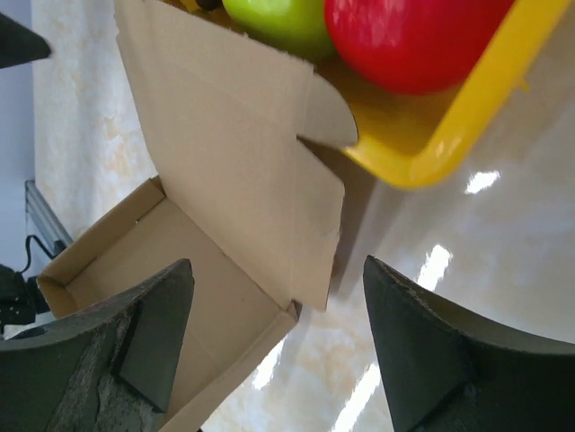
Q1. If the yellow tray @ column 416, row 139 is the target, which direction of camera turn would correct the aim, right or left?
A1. right

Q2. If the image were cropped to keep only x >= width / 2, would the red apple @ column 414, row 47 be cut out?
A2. no

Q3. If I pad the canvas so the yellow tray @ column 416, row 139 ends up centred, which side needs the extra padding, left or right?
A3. right

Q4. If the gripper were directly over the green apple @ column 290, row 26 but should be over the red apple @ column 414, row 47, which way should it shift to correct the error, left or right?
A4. right

